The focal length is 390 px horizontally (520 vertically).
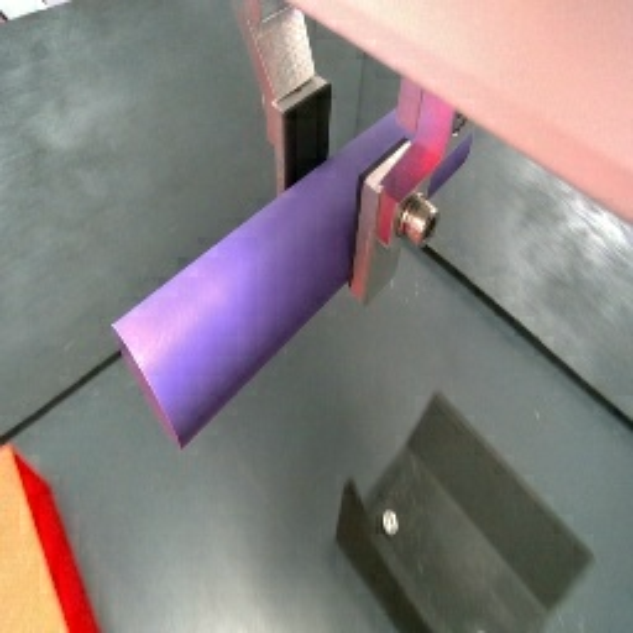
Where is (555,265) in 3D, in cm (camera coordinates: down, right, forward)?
(-3.6, 22.0, 34.3)

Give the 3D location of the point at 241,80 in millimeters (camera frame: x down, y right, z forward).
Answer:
(-178, -67, 382)

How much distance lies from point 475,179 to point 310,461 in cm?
26.2

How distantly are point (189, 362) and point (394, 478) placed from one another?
0.23m

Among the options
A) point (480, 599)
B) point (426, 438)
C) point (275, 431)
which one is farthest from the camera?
point (275, 431)

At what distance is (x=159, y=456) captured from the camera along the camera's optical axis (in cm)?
30.0

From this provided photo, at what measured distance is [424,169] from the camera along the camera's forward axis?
0.361 ft

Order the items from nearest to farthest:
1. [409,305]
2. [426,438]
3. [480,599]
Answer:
[480,599]
[426,438]
[409,305]

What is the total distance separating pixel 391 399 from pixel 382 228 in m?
0.23

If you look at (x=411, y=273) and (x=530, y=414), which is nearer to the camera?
(x=530, y=414)

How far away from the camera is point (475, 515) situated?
270 mm

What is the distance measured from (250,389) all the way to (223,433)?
0.04 m

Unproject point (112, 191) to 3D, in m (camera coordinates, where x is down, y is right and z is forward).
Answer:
(-0.082, -0.169, 0.330)

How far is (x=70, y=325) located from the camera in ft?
1.05

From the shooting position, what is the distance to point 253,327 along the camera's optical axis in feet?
0.36

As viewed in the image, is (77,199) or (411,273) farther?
(411,273)

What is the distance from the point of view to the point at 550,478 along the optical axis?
11.64 inches

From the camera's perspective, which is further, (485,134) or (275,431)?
(485,134)

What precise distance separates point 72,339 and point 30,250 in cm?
6.1

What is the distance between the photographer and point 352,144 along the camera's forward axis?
144mm

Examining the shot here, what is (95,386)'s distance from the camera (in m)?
0.33

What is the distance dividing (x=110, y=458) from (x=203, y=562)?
0.10 metres

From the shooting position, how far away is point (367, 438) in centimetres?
30.9
